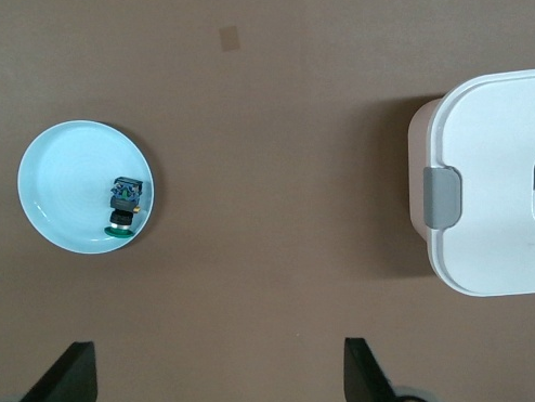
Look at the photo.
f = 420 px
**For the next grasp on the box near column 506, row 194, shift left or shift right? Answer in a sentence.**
Aligning the TCP with the box near column 506, row 194 requires a shift to the right.

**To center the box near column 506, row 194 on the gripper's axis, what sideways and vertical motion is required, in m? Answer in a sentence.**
In the tool frame, pointing the fingers straight at the box near column 506, row 194 calls for a shift of 0.272 m to the right and 0.032 m up.

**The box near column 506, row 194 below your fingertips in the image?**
No.

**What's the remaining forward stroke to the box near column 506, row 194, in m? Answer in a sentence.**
Along the tool axis, the box near column 506, row 194 sits beyond the tool tip by 0.264 m.

